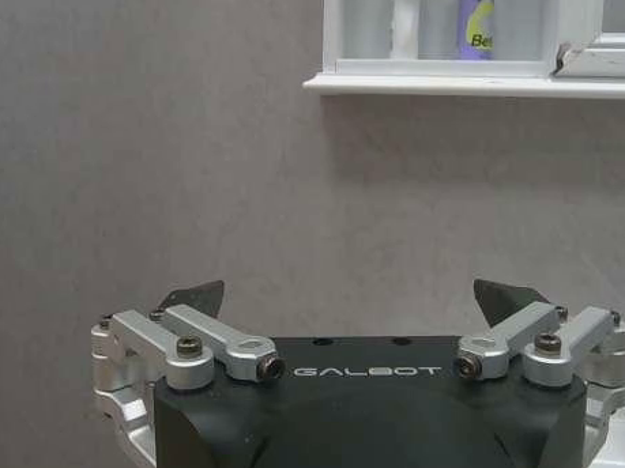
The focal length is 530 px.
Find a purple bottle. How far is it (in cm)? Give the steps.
Position in the image: (475, 31)
Edges: (459, 13), (493, 13)
Span in the image = 493 - 459 = 34 px
Physical span ≈ 4.2 cm
Distance from the camera = focal length * physical span / span in the image = 530 * 4.2 / 34 = 65.5 cm
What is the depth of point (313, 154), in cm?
77.4
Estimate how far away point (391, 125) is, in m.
0.75
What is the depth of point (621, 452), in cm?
65.0
